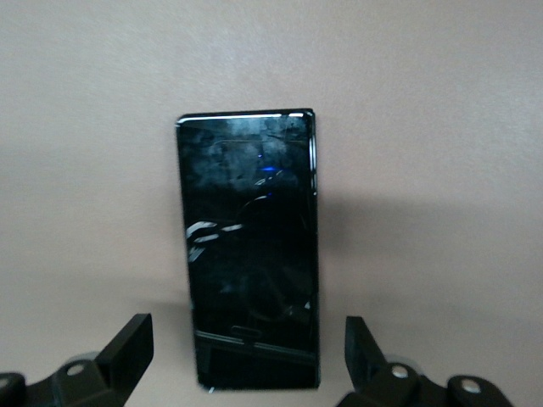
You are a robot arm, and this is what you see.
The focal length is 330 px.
Input: Please report the distance between the lens and the phone seen at (249, 246). Give it in cm. Return JSON.
Output: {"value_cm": 17.3}
Input: I'm wondering whether the phone seen at (249, 246) is less wide than 3 centimetres. Return JSON.
Output: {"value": false}
Input: Longest side of the phone seen at (249, 246) — how long, in cm? Return JSON.
Output: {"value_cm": 15.3}
